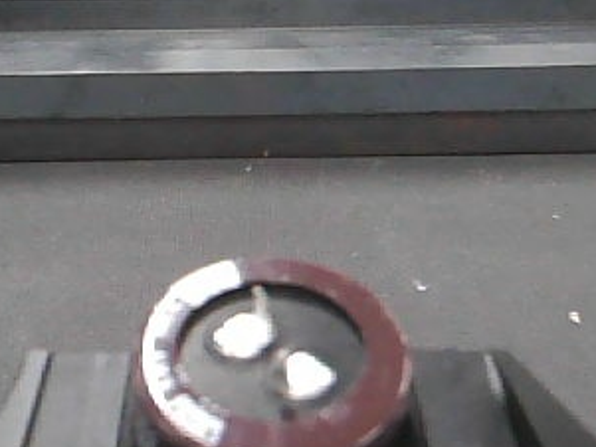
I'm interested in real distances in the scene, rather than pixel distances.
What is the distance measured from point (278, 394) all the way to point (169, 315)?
1.5cm

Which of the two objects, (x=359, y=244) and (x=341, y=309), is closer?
(x=341, y=309)

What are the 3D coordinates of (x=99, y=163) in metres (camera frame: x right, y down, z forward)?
(-0.158, -0.048, 0.773)

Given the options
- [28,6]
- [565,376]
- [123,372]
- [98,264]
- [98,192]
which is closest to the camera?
[123,372]

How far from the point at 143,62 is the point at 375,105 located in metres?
0.278

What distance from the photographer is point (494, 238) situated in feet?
2.268

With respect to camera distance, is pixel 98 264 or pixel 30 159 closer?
pixel 98 264

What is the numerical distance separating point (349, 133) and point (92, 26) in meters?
0.356

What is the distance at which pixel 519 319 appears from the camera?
616mm

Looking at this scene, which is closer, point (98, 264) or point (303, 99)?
point (98, 264)

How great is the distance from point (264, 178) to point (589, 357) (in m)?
0.282

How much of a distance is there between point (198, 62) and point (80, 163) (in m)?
0.205

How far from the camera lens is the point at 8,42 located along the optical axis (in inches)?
37.98

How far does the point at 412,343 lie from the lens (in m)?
0.590

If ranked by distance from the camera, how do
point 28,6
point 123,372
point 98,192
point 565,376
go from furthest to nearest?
point 28,6
point 98,192
point 565,376
point 123,372

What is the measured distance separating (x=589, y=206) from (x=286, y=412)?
2.184 ft

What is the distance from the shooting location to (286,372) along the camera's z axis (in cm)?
10.2

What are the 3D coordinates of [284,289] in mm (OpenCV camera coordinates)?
(-2, 7, 111)

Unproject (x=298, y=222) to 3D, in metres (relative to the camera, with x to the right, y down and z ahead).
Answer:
(0.000, -0.001, 0.704)

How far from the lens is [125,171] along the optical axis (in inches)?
30.01

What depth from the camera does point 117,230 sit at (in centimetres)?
69.4

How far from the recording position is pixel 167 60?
36.82 inches

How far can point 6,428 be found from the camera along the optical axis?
0.334 feet
